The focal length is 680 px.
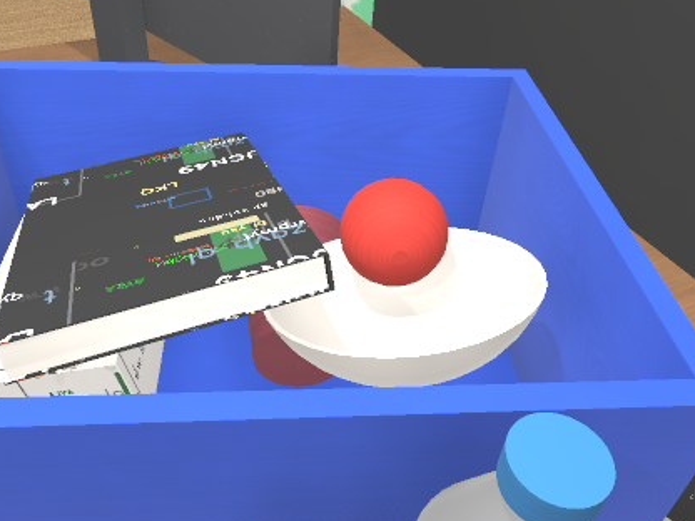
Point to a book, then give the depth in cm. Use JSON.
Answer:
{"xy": [151, 256], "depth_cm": 32.6}

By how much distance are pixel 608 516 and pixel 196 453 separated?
19.8 cm

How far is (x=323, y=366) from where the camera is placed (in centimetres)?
34.7

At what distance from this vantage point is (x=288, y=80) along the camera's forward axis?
47.5 centimetres

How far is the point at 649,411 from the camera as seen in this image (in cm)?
27.5

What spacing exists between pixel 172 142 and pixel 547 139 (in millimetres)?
267

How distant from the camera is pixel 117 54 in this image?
657mm

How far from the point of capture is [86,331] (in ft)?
0.94

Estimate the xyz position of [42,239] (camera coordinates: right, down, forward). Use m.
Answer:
(-0.164, -0.011, 0.362)

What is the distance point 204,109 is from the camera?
0.48 metres

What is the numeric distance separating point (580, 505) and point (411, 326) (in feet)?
0.80

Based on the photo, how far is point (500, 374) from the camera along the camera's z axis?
0.50m

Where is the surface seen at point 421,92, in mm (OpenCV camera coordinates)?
(54, -123, 490)

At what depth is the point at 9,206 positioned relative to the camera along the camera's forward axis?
511mm

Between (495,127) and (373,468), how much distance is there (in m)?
0.31

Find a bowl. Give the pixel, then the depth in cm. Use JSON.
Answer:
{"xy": [418, 314], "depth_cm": 43.5}
